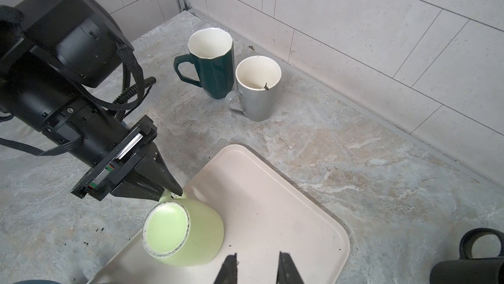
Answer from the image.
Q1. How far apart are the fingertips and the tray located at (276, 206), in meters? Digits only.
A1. 0.260

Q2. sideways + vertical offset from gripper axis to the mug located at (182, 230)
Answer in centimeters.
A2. 8.3 left and 9.2 down

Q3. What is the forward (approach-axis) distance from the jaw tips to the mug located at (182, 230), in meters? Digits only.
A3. 0.107

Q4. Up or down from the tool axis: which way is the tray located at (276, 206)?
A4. down

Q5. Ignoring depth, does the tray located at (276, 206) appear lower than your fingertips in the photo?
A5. no

